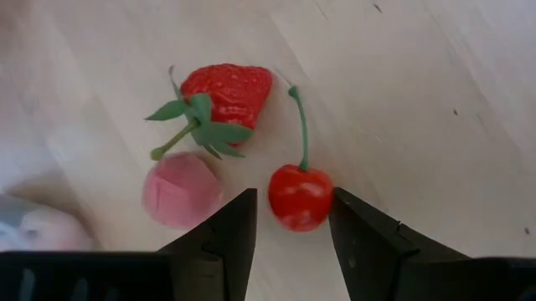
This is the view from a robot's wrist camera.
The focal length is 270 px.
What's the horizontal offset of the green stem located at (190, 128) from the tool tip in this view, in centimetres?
Roughly 3.8 cm left.

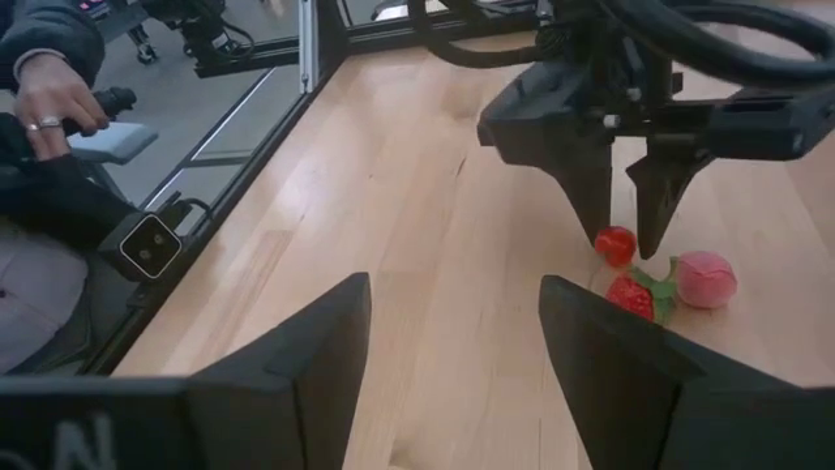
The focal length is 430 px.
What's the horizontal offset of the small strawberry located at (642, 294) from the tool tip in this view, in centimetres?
Roughly 11.4 cm right.

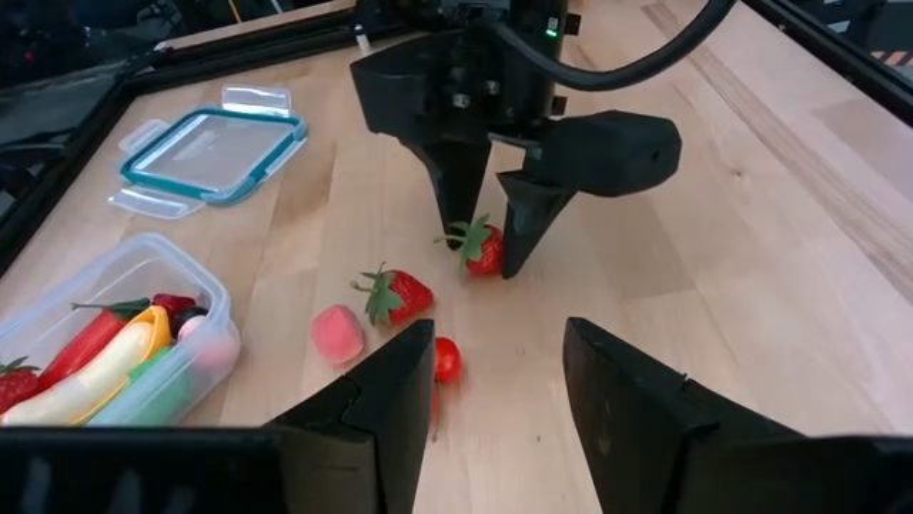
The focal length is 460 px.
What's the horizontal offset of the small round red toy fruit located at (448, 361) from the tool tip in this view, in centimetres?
Roughly 1.7 cm left.

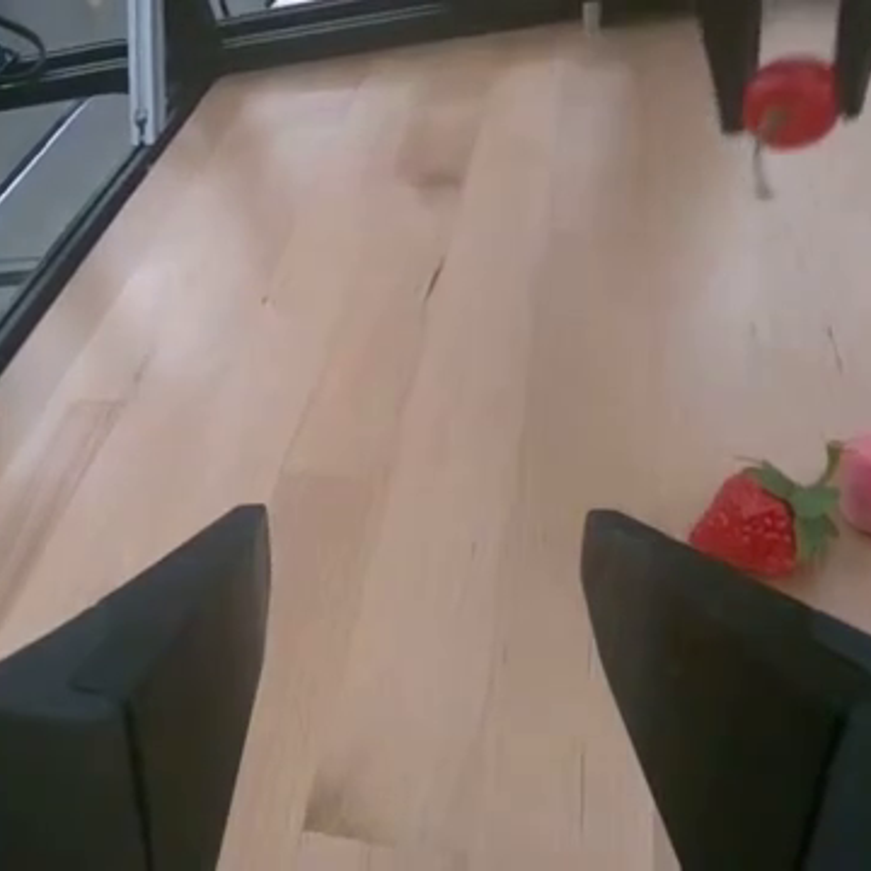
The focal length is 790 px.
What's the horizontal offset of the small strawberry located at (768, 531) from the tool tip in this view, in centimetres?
Roughly 11.2 cm right.

